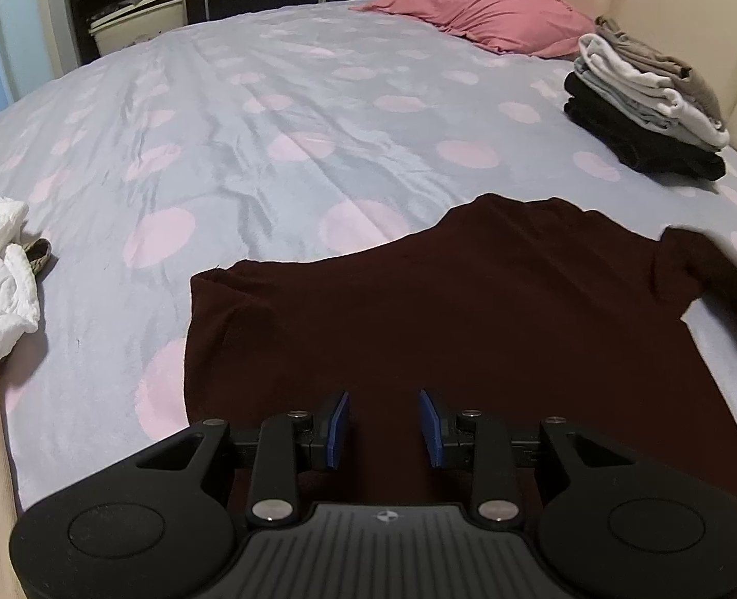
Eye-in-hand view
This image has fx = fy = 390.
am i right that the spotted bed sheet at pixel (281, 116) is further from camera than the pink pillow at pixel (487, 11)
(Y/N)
N
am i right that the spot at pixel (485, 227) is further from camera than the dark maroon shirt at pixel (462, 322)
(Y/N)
Y
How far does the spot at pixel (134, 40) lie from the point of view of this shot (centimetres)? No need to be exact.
I'd estimate 152 cm.
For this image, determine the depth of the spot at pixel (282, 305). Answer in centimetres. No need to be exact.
Somewhere near 23 cm.
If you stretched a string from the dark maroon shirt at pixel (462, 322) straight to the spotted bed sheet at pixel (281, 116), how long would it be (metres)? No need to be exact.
Looks like 0.36 m.
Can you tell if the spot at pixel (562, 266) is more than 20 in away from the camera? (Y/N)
N
